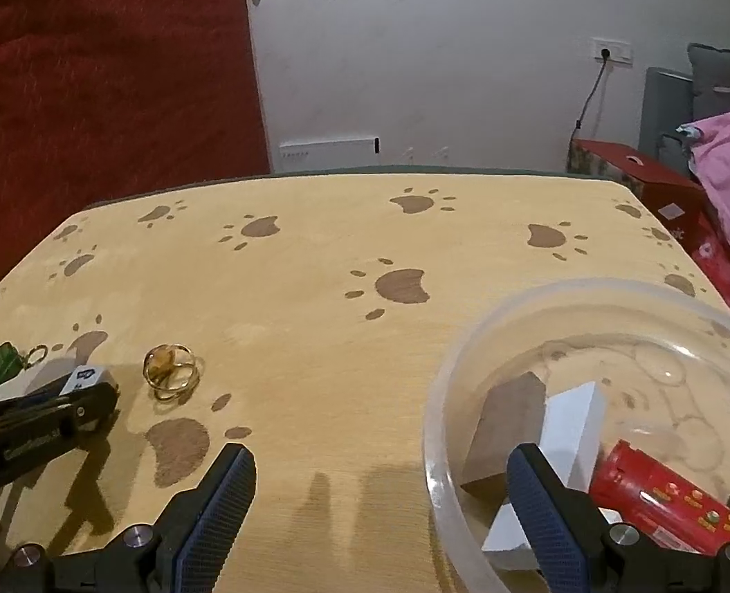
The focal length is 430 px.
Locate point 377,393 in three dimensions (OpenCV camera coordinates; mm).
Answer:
(6, 51, 221)

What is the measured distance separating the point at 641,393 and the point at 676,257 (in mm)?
191

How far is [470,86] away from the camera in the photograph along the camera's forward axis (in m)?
1.45

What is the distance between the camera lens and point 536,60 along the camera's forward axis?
4.429 ft

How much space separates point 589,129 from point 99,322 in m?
1.74

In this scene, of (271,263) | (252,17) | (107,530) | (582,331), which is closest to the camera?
(107,530)

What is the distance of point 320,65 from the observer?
1.47 metres

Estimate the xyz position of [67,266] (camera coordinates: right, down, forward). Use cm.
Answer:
(-33.4, -4.2, 39.6)

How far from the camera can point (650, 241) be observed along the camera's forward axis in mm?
333

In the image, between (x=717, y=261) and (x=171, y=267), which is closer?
(x=171, y=267)

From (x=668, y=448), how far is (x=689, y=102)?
171.9 cm

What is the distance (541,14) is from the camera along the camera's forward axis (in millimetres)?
1246

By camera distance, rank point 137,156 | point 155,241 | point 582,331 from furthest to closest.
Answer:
1. point 137,156
2. point 155,241
3. point 582,331

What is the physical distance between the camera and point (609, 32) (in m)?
1.22

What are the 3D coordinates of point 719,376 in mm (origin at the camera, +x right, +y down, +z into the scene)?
(224, 45, 198)

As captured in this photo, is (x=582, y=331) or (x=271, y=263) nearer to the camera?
(x=582, y=331)

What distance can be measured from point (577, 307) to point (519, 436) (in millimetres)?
129

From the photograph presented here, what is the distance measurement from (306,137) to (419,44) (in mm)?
580

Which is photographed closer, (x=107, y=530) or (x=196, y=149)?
(x=107, y=530)

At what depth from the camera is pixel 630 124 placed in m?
1.40

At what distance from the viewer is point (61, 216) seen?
0.55 m

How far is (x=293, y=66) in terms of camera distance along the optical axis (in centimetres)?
147.9

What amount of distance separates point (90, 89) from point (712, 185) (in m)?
1.65
